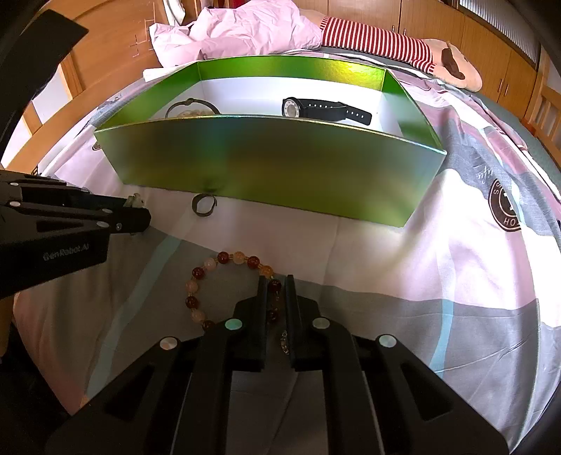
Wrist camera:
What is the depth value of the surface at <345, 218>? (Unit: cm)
Estimated at 15.1 cm.

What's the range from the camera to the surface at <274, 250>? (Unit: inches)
Roughly 5.5 in.

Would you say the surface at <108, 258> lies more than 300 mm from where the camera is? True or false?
False.

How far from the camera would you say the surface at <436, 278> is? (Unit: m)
It's roughly 0.119 m from the lens.

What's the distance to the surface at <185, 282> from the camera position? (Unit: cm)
Close to 12.8 cm.

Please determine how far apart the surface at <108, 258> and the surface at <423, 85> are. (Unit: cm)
About 73.5 cm, straight-line.

